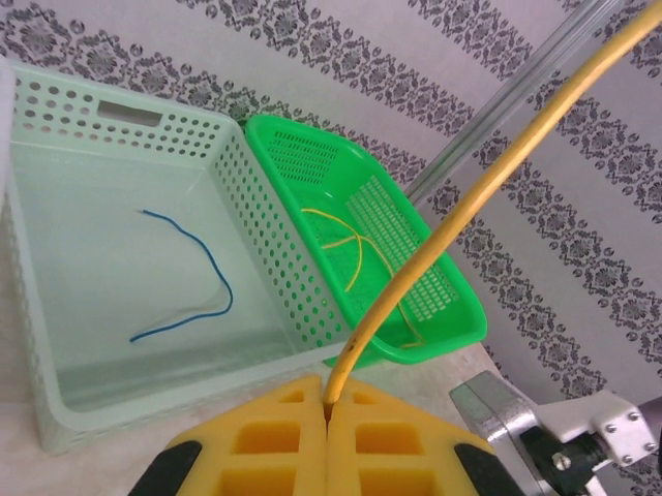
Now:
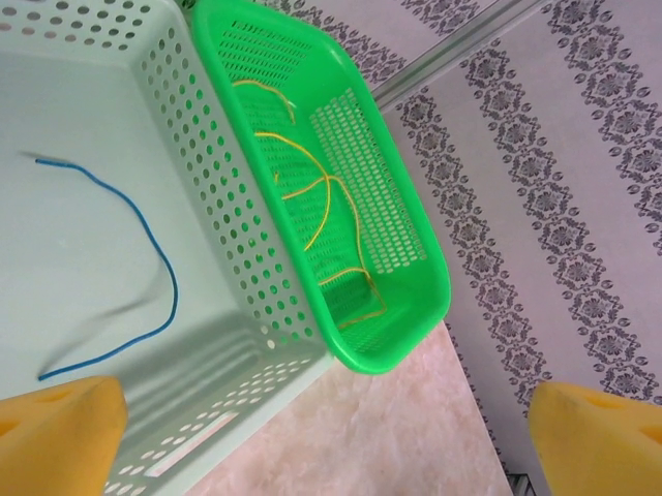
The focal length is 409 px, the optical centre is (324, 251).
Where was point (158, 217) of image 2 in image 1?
[222, 256]
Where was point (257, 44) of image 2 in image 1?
[295, 149]
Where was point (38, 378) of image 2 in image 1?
[130, 341]
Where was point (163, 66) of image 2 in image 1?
[228, 161]
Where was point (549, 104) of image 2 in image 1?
[555, 167]
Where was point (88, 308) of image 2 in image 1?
[167, 303]
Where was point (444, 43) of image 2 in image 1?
[454, 142]
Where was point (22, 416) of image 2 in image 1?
on the gripper
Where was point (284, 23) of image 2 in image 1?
[314, 133]
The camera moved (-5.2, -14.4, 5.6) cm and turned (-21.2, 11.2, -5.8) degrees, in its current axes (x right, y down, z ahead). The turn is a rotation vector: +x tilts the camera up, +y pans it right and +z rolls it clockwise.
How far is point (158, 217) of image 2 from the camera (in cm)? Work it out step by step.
Same point in image 1: (222, 256)
Lens distortion: small
Corrected for the turn = (222, 256) rotated by (21.2, -11.2, 5.8) degrees = (128, 75)
Disparity in y = 75 - 217 = -142 px
Pixels from centre = 75 - 251 = -176 px
Depth = (focal length · move down - pixels from centre · move ahead) / disparity = (409 · (-14.4) - (-176) · 5.6) / (-142) = (-5889.6 - (-985.6)) / (-142) = -4904 / (-142) = 34.5 cm
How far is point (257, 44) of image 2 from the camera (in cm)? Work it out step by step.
Same point in image 1: (295, 149)
Lens distortion: small
Corrected for the turn = (295, 149) rotated by (21.2, -11.2, 5.8) degrees = (220, -53)
Disparity in y = -53 - 44 = -97 px
Pixels from centre = -53 - 251 = -304 px
Depth = (focal length · move down - pixels from centre · move ahead) / disparity = (409 · (-14.4) - (-304) · 5.6) / (-97) = (-5889.6 - (-1702.4)) / (-97) = -4187.2 / (-97) = 43.2 cm
